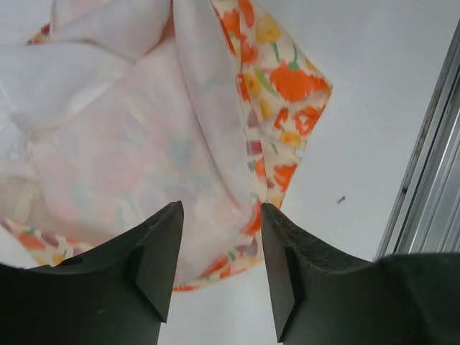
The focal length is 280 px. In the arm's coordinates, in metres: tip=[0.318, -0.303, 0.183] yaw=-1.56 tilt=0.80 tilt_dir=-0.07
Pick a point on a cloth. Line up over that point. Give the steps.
Cloth: at (213, 107)
Spot straight below the gripper: (215, 181)
Error right in the picture ≈ -0.002 m
Error up in the picture ≈ 0.067 m
Picture right, in the arm's axes = (cos(yaw), sin(yaw)) = (cos(-1.56), sin(-1.56)) = (0.011, -1.000)
Picture up, in the arm's axes = (-sin(yaw), cos(yaw)) = (1.000, 0.011)
Move = error right × picture right + error up × picture up = -0.002 × (0.011, -1.000) + 0.067 × (1.000, 0.011) = (0.067, 0.003) m
New position = tip + move = (0.318, -0.303) + (0.067, 0.003) = (0.385, -0.300) m
Distance to move = √(0.067² + 0.003²) = 0.067 m
Lined up to begin with (within 0.02 m)? 0.067 ≥ 0.02, so no
